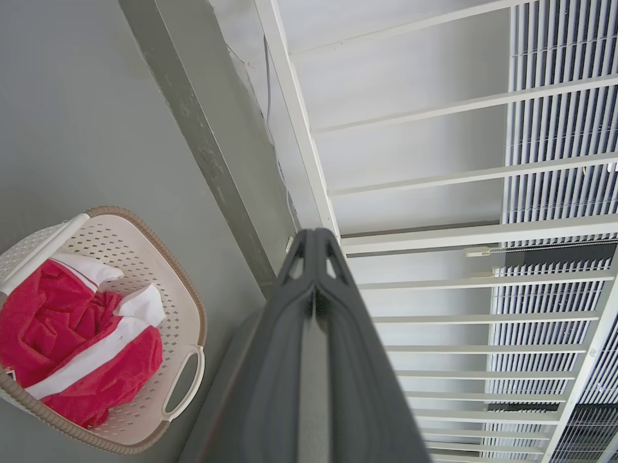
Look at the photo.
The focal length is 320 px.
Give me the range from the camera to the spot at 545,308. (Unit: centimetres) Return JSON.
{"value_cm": 110.5}

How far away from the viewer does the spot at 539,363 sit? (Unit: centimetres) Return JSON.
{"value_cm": 126.0}

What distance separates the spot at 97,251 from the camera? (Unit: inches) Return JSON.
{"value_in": 16.9}

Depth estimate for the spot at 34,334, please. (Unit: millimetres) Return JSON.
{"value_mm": 346}

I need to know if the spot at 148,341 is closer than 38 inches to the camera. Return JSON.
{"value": true}

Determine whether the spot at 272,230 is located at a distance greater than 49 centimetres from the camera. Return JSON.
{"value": true}

